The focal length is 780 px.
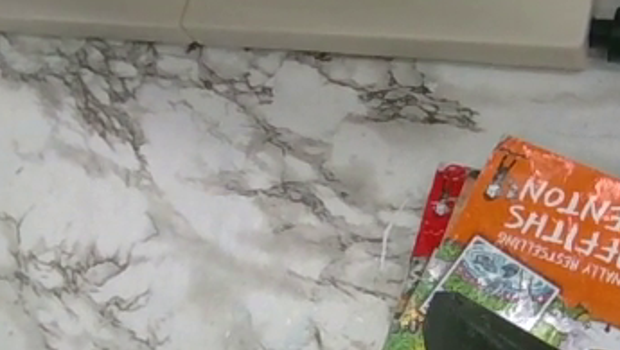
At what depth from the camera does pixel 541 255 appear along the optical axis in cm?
31.3

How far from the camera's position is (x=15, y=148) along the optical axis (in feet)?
1.737

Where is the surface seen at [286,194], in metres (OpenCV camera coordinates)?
(-0.014, 0.011, 0.442)

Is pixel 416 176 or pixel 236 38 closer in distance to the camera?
pixel 416 176

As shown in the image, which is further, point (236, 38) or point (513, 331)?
point (236, 38)

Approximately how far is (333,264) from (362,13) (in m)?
0.138

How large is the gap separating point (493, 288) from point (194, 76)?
25.4cm

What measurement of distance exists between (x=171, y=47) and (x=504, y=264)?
282 millimetres

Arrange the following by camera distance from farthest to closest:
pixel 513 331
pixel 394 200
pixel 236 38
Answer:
pixel 236 38 → pixel 394 200 → pixel 513 331

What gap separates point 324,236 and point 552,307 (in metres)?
0.148

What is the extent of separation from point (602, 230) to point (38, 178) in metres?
0.359

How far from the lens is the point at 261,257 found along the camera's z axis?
434 mm

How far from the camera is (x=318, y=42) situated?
449 mm

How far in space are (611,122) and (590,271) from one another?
11.5 cm

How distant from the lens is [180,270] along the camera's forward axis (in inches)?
17.69

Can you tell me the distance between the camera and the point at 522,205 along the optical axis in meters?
0.321

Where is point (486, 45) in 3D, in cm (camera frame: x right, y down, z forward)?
(8.7, -6.4, 40.5)

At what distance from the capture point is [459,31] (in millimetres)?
410

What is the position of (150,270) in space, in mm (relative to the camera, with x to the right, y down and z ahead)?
(-96, 57, 457)

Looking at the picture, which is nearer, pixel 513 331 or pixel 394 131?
pixel 513 331

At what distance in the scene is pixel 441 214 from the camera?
0.384 meters

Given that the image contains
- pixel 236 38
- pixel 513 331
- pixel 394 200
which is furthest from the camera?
pixel 236 38

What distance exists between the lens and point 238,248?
44.1cm
